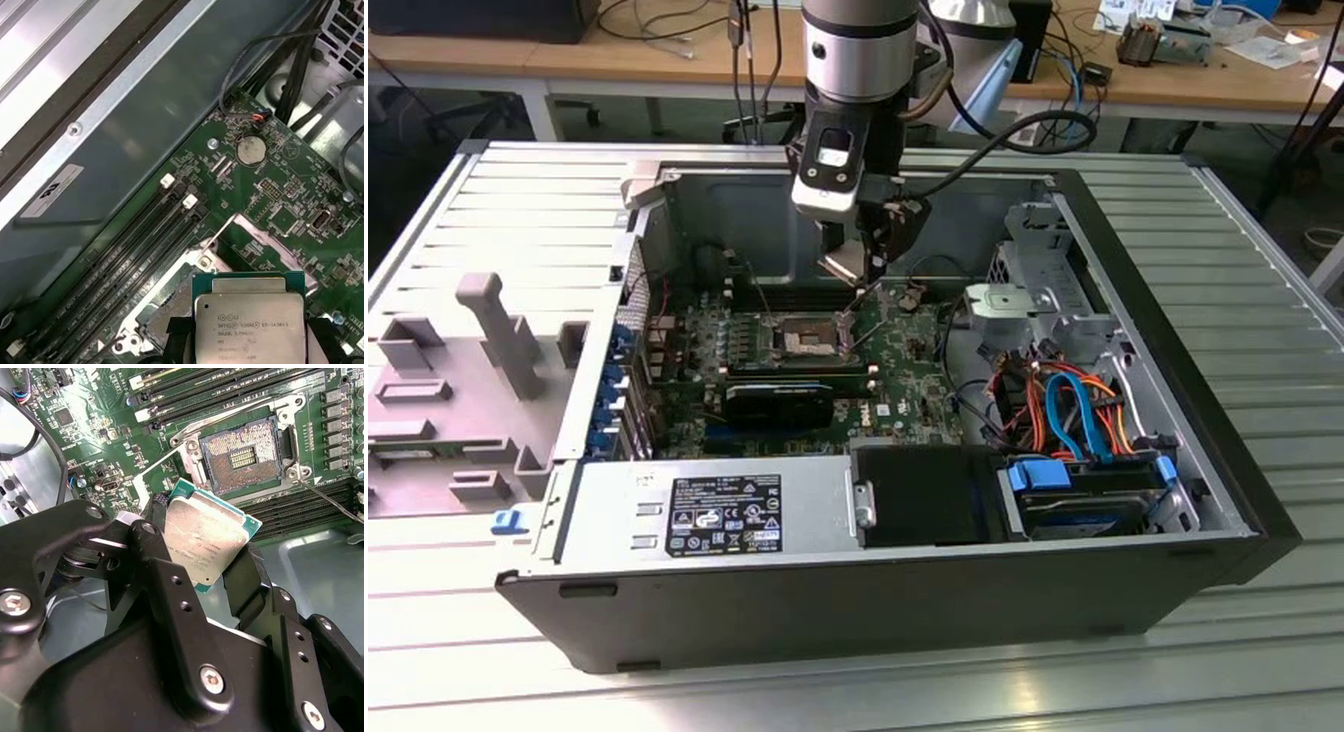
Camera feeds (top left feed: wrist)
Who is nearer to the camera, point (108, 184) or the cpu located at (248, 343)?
cpu located at (248, 343)
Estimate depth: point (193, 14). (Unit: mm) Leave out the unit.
128
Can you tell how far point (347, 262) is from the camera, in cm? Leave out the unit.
25.6
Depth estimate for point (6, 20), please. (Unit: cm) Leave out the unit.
32.3
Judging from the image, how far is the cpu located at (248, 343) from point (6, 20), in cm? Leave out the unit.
31.0
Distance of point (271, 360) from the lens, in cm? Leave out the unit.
14.8
